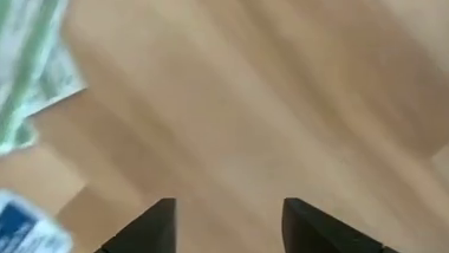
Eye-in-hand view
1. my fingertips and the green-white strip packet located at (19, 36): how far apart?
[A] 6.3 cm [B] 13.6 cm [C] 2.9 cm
[B] 13.6 cm
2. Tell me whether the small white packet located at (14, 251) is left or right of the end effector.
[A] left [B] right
[A] left
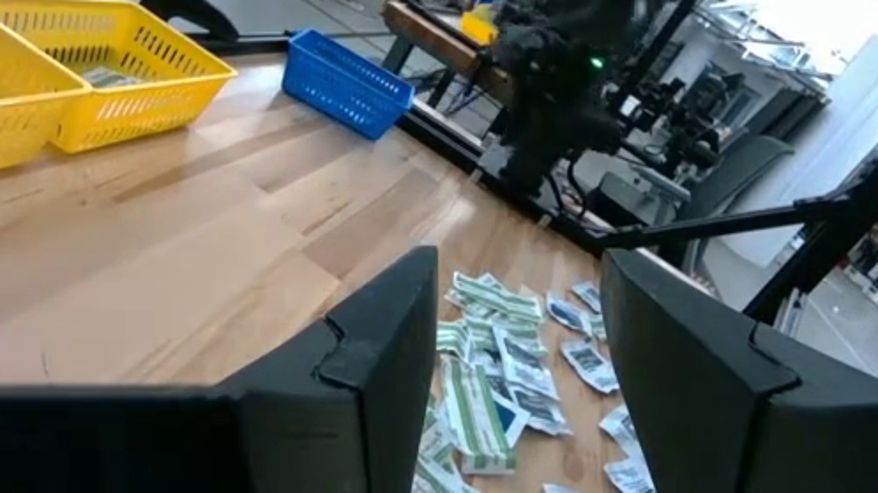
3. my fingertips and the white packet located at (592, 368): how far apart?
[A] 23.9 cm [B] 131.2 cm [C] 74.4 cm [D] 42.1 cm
[D] 42.1 cm
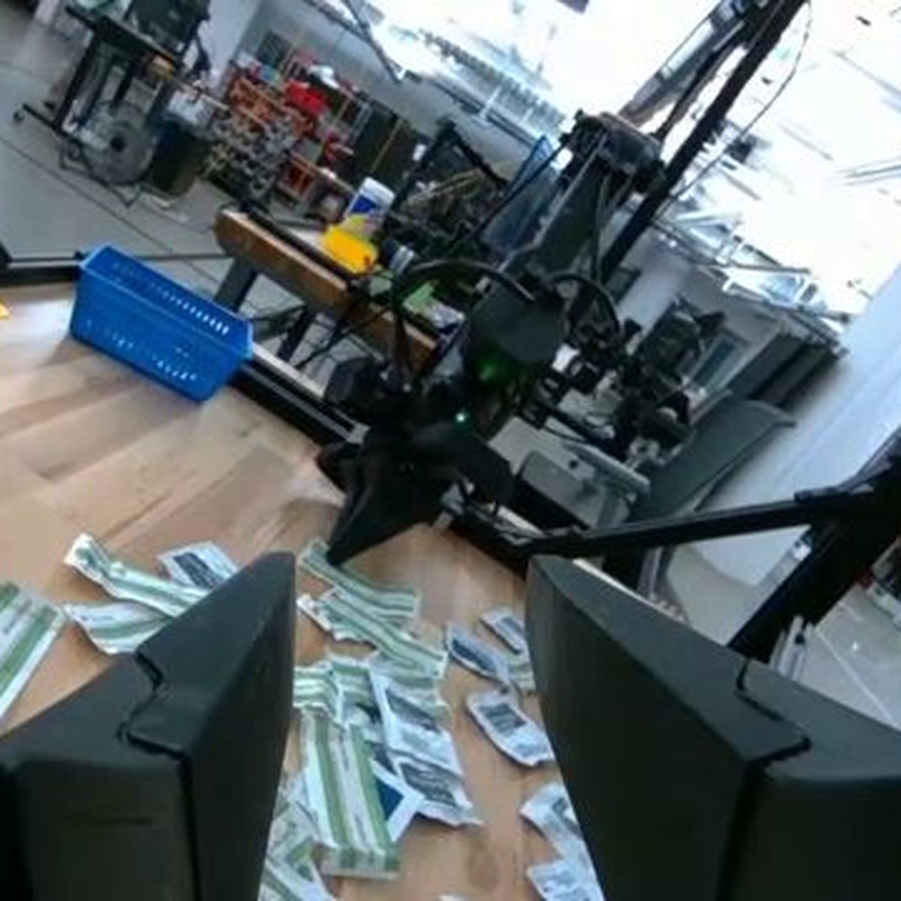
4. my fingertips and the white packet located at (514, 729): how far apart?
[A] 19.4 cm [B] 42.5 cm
[B] 42.5 cm
